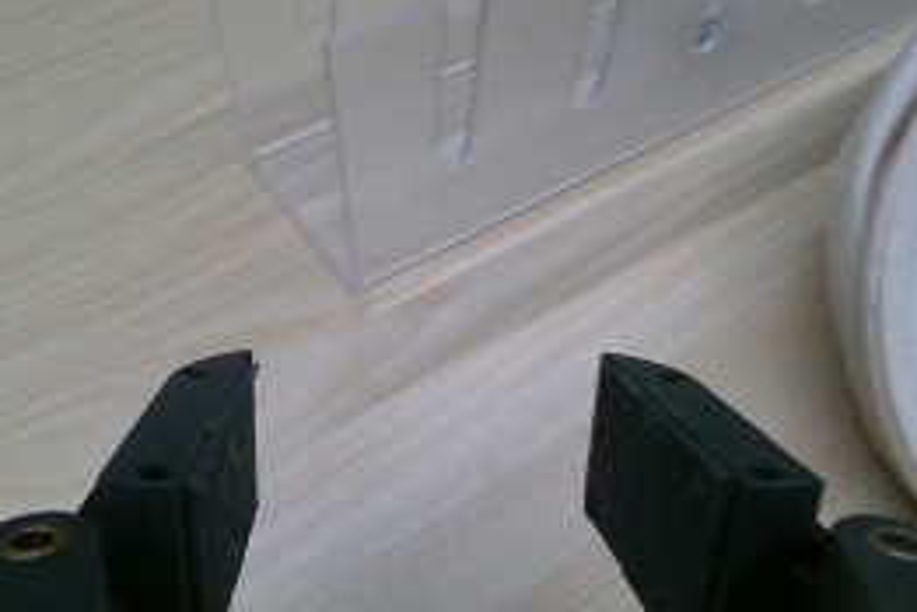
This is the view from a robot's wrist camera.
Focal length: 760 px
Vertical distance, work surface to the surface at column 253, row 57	3.0 centimetres
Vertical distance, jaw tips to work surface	4.8 centimetres
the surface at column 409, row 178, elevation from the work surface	2.9 centimetres
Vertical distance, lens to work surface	14.3 centimetres
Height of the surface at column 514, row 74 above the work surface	4.5 centimetres
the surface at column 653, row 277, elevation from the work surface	0.0 centimetres
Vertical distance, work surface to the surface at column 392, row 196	2.6 centimetres
